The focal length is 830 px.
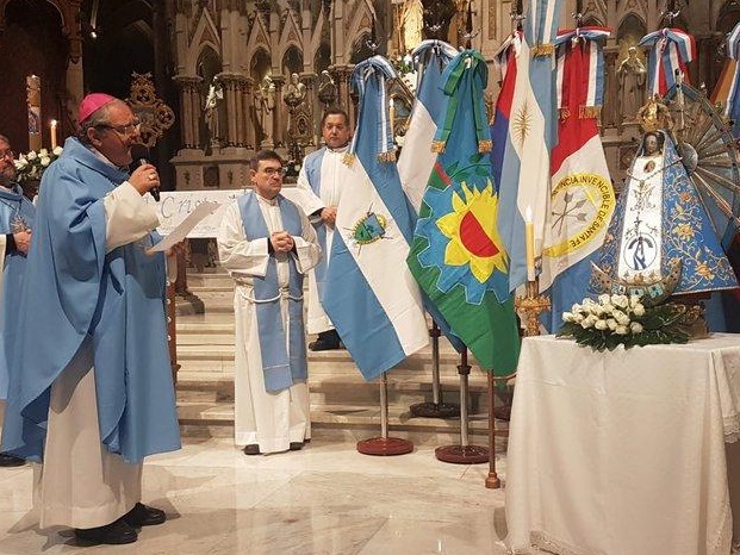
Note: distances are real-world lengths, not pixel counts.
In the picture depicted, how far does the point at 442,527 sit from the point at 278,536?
2.36ft

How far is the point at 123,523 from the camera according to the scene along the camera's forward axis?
363 centimetres

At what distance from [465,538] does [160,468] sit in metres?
2.10

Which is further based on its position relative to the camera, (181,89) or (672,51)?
(181,89)

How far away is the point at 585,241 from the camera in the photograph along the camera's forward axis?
4.24m

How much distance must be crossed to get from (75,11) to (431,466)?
7207 millimetres

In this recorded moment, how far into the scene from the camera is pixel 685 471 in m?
2.61

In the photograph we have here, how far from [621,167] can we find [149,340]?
6.34 metres

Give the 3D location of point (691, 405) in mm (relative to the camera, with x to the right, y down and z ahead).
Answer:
(1014, 404, 2603)

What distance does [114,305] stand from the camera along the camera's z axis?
3.50m

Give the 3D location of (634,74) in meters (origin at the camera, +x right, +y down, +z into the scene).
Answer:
(2.80, -2.15, 8.73)

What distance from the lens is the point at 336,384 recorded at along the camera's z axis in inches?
233

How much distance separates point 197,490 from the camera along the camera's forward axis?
4367mm

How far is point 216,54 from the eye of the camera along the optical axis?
1067cm

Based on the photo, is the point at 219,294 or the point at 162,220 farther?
the point at 219,294

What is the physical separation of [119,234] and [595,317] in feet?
6.30

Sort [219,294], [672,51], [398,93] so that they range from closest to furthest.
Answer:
[672,51], [398,93], [219,294]

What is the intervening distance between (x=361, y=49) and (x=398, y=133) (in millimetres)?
4199

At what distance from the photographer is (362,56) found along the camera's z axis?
1027 centimetres

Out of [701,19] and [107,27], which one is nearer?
[701,19]

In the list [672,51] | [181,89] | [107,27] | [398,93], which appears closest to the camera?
[672,51]

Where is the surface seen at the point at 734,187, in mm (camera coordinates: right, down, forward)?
(1369, -338, 3100)

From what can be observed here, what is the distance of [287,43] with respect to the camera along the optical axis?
10470mm
